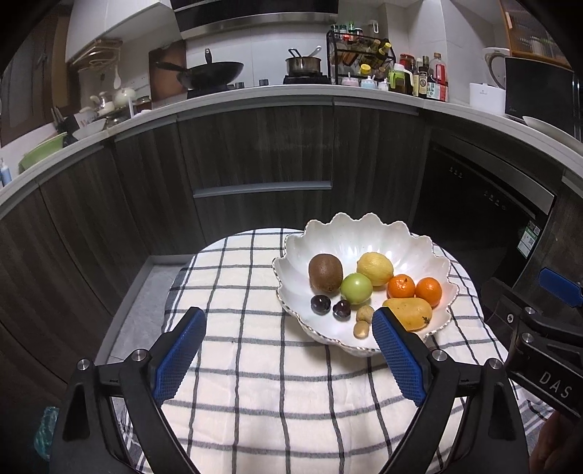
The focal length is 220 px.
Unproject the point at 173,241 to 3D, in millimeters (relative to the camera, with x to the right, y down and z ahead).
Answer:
(-587, -33, 1033)

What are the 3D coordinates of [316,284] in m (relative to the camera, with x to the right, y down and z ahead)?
(0.041, 0.056, 0.335)

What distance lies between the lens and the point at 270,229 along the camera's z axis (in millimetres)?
522

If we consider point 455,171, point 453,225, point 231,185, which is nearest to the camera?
point 455,171

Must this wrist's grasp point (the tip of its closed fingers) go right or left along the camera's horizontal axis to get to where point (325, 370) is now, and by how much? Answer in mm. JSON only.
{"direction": "right", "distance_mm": 48}

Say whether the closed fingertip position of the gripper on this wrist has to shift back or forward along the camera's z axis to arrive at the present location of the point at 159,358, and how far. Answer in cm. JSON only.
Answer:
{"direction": "back", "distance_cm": 6.5}

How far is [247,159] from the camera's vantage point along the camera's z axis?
2.639 ft

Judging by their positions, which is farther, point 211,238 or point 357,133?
point 211,238

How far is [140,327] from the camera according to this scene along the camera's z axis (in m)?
0.819

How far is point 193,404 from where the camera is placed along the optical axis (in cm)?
21.2

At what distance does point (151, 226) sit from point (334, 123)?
3.143ft

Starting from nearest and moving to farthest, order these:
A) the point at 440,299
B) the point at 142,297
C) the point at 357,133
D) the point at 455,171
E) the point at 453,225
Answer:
the point at 440,299, the point at 455,171, the point at 453,225, the point at 357,133, the point at 142,297

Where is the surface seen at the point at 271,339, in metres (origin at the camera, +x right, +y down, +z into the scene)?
(-0.025, 0.129, 0.298)

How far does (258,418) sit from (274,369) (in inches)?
2.80

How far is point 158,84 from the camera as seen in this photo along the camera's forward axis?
3.068 ft

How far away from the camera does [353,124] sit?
71.3cm

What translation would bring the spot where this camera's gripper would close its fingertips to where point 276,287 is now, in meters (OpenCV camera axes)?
(-0.021, 0.033, 0.249)

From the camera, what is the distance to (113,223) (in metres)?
0.782

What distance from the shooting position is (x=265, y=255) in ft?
1.470

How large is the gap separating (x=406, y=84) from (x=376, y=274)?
102.4cm

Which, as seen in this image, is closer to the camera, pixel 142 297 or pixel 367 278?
pixel 367 278

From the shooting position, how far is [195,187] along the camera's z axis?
2.842 ft

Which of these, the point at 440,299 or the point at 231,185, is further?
the point at 231,185

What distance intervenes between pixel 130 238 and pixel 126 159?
0.389 metres

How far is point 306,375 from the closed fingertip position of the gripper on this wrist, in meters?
0.179

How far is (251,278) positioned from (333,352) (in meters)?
0.196

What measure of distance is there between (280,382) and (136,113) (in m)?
1.506
